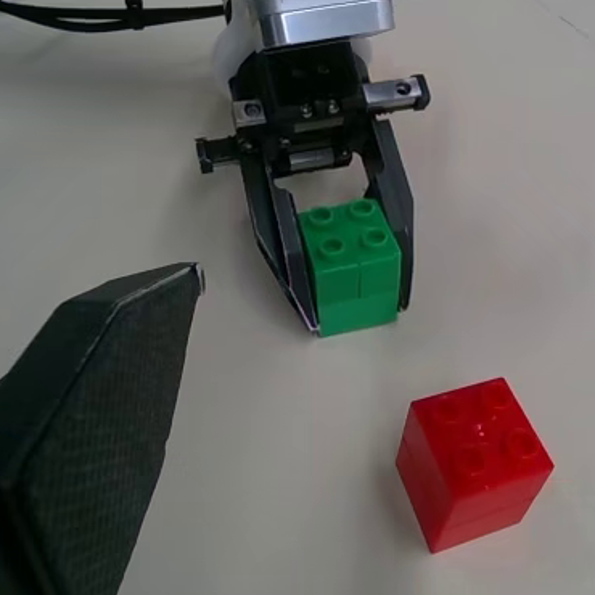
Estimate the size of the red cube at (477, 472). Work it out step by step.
Real size ≈ 4.4 cm
Edges: (448, 393), (498, 529)
Apparent size = √((498 − 448)² + (529 − 393)²) = 145 px
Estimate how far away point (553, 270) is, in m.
0.275
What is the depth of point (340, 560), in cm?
18.0
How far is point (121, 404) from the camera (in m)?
0.071
